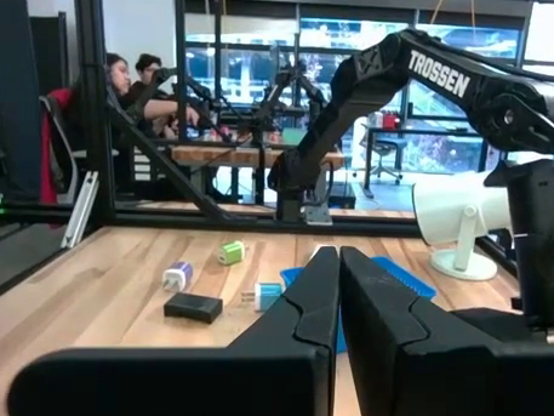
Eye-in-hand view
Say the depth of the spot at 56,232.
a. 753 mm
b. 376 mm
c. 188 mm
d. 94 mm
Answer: a. 753 mm
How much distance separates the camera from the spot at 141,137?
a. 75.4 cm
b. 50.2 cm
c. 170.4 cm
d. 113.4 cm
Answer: a. 75.4 cm
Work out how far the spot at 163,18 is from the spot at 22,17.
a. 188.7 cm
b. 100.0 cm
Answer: b. 100.0 cm
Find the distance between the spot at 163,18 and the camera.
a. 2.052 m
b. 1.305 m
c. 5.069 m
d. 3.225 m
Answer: d. 3.225 m
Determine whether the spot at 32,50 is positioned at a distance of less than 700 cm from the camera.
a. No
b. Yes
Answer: b. Yes
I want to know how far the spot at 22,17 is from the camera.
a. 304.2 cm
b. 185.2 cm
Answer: a. 304.2 cm
